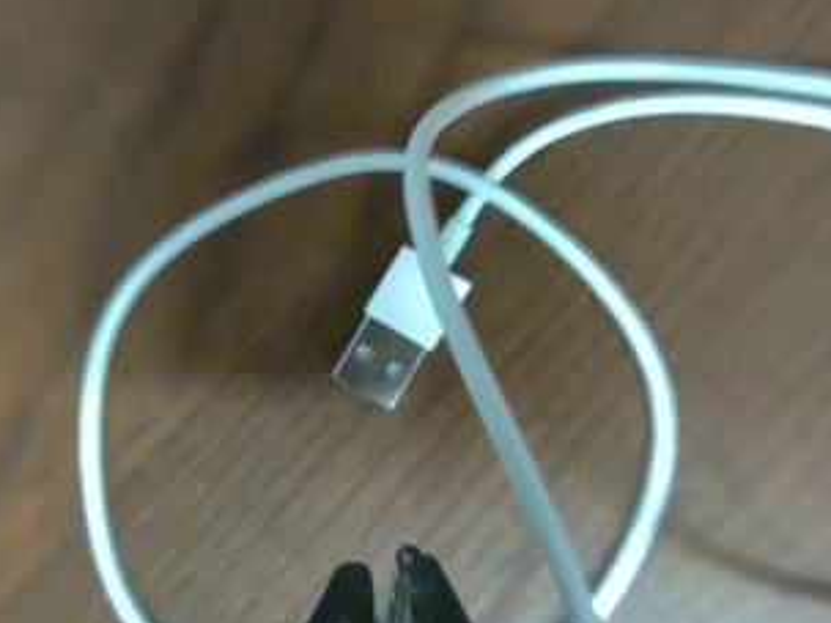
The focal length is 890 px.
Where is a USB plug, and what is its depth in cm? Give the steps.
Pixel: (393, 341)
Opposite edges: (365, 310), (433, 345)
Apparent size = sqrt((433 - 365)^2 + (345 - 310)^2) = 76 px
Physical size ≈ 1.3 cm
Distance from the camera = focal length * physical size / apparent size = 890 * 1.3 / 76 = 15.2 cm
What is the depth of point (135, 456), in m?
0.166
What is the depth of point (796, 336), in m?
0.147
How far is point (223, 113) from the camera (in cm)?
16.4
